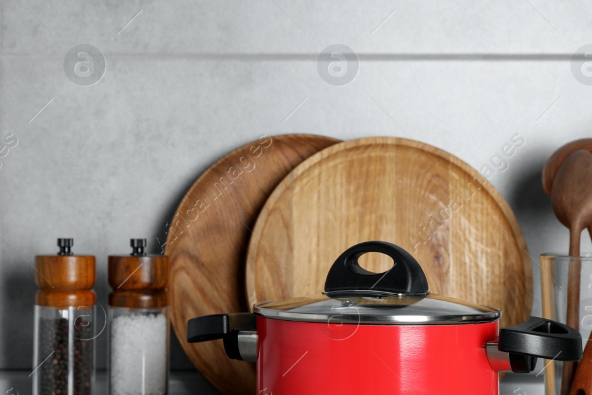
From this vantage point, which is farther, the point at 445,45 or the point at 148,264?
the point at 445,45

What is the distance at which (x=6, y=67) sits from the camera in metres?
1.05

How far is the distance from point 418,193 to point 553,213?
19cm

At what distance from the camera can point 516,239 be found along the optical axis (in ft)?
3.42

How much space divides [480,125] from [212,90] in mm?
352

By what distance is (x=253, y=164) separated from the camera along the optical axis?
1048 millimetres

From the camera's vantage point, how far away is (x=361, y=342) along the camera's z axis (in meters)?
0.73

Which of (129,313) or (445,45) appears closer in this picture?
(129,313)

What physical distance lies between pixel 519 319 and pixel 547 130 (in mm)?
251

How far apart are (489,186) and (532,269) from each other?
131mm

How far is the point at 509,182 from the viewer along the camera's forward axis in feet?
3.60

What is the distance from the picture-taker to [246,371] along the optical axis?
101cm

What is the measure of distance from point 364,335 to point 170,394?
1.29ft

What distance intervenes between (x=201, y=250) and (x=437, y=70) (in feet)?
1.27

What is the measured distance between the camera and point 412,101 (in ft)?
3.59

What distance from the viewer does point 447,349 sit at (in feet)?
2.44

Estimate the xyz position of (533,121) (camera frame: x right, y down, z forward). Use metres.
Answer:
(0.31, -0.10, 1.11)

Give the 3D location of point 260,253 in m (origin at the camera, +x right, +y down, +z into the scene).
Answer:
(-0.04, 0.07, 1.00)

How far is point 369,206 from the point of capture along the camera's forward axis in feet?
3.37

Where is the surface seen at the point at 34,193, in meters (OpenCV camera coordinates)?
(-0.34, -0.01, 1.04)
